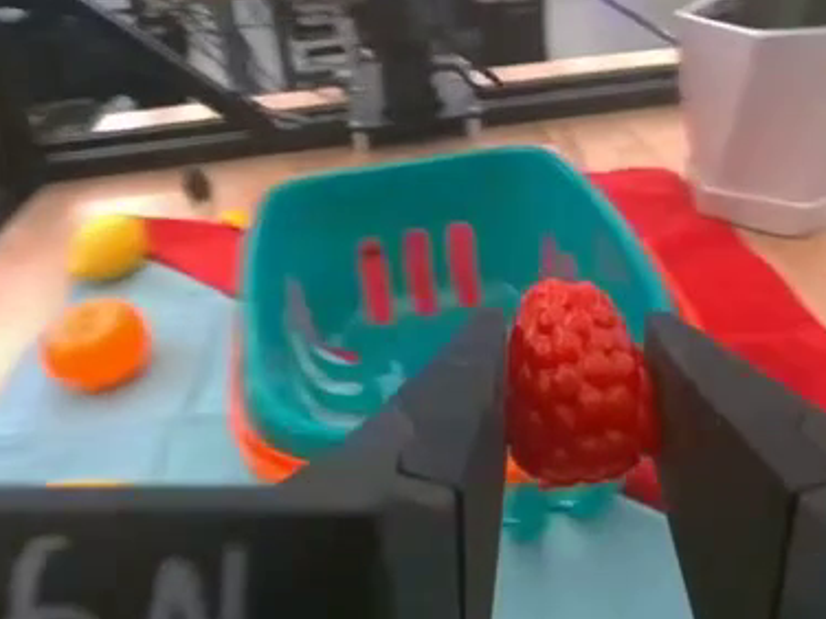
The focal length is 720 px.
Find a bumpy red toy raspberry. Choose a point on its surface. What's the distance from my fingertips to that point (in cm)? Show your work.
Where the fingertips would meet: pixel (570, 363), depth ≈ 10.9 cm
Bumpy red toy raspberry: pixel (583, 431), depth ≈ 9.3 cm
Forward = object depth − fingertip depth = 9.3 − 10.9 = -1.6 cm
Right of the fingertips ≈ 0.0 cm
Down from the fingertips ≈ 0.6 cm
Straight-line distance = √(forward² + right² + down²) = √((-1.6)² + 0.0² + 0.6²) = 1.7 cm
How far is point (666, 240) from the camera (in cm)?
48.6
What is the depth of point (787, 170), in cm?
47.0
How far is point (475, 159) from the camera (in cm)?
41.7
